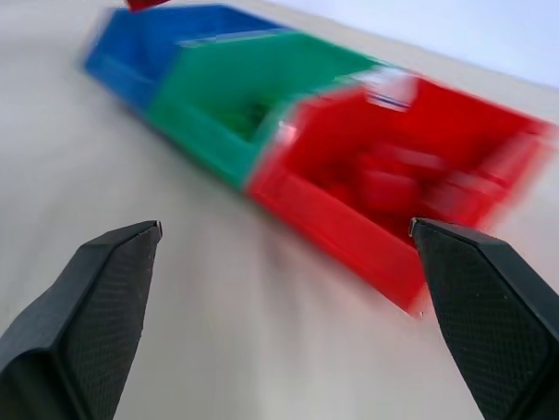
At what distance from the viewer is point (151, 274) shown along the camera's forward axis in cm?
9.4

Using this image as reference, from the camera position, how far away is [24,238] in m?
0.217

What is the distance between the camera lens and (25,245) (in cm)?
21.3

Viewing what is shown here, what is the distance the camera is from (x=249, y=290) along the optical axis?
0.208 m

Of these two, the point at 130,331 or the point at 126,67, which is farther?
the point at 126,67

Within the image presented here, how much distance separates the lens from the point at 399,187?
0.232m

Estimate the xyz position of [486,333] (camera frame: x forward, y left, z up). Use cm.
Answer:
(7.1, -4.0, -2.4)

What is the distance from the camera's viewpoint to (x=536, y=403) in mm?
61

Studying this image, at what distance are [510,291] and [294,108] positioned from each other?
19.0 centimetres

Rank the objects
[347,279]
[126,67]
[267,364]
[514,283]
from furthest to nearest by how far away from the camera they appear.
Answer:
[126,67]
[347,279]
[267,364]
[514,283]

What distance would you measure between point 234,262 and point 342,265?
67 mm

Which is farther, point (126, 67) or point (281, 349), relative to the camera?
point (126, 67)

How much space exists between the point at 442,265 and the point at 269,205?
6.23 inches

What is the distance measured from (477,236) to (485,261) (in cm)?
1.1

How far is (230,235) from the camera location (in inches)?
9.39

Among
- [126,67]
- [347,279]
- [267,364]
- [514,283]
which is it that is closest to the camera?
[514,283]

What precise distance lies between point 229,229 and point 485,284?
0.186m

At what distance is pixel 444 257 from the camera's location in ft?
0.286

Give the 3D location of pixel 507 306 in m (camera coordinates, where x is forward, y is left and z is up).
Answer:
(0.066, -0.041, -0.017)

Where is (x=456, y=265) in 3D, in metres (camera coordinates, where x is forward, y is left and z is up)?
(0.082, -0.039, -0.012)

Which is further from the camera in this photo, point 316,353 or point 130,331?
point 316,353

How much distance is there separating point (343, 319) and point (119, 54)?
33.1cm

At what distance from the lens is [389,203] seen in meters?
0.234
